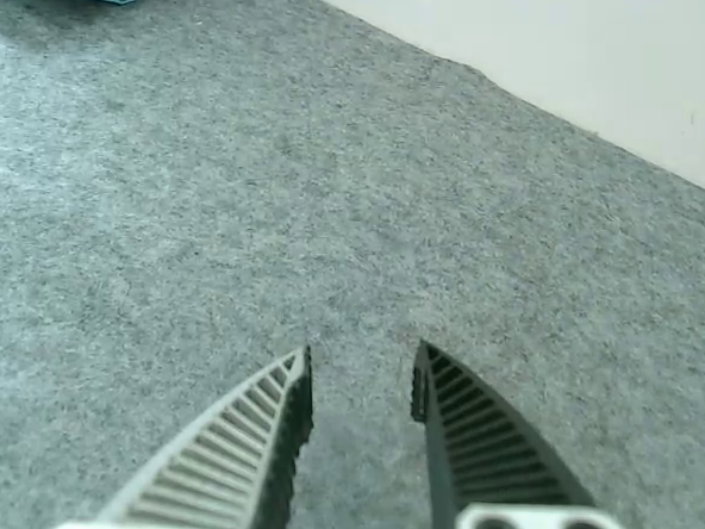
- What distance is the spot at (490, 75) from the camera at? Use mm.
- 430 mm
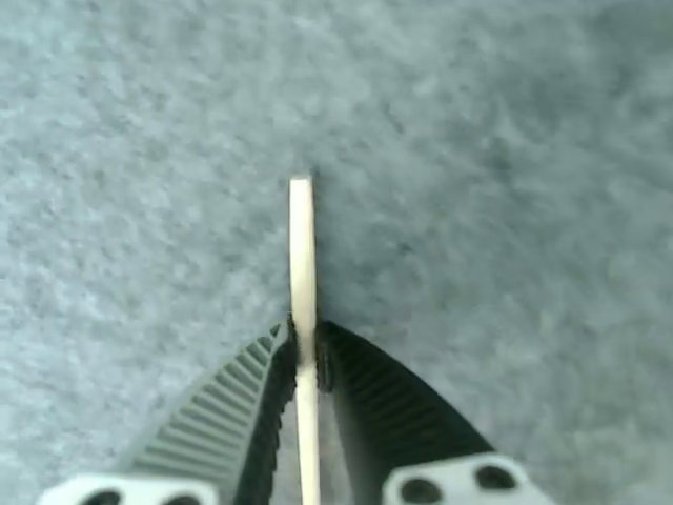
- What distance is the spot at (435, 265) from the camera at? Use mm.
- 112 mm
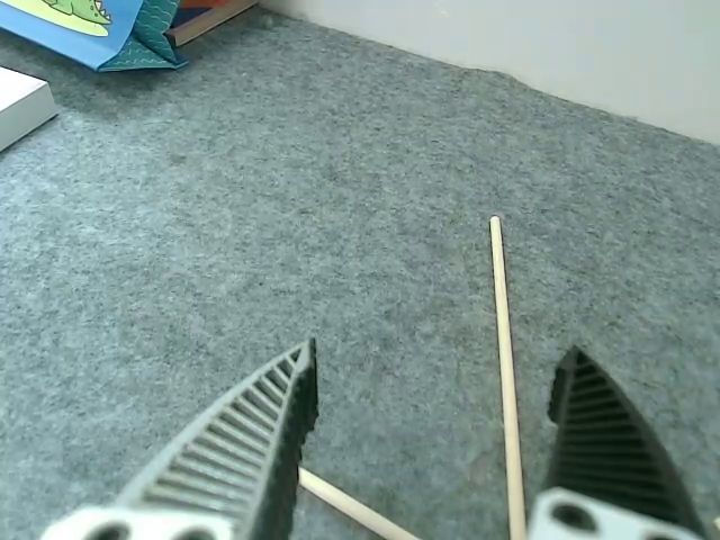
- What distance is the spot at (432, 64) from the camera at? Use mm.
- 427 mm
